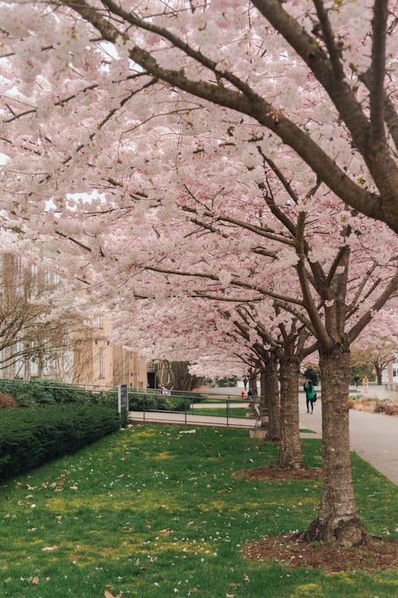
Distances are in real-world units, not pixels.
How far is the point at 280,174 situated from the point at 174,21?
3047 millimetres

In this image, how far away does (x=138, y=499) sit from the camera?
10.1 meters

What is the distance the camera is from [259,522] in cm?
846

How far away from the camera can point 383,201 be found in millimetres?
3473

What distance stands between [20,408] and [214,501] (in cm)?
830

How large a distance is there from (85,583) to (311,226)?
5.66 m

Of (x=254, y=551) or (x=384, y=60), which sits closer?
(x=384, y=60)

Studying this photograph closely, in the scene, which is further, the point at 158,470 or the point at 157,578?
the point at 158,470

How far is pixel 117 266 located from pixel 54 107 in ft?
11.8

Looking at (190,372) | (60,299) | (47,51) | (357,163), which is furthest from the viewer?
(190,372)

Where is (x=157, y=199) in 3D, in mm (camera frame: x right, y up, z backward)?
(-492, 1167, -6816)

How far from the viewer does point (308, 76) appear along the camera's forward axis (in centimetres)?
610

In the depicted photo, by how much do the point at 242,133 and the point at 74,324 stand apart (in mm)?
20969

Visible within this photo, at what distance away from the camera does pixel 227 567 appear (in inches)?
251

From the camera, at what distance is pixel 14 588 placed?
223 inches

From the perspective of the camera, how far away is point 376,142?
3350 mm

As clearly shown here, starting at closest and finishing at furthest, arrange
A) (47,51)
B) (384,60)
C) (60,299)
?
(384,60)
(47,51)
(60,299)

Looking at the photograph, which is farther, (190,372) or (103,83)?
(190,372)

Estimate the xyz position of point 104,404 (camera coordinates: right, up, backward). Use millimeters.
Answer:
(-3416, -3819, -20969)

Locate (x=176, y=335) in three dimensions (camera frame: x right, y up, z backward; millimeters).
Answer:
(-744, -1187, -18984)

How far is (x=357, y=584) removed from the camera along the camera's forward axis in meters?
5.70

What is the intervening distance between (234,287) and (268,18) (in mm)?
7270

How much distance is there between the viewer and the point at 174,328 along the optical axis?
17.5 m
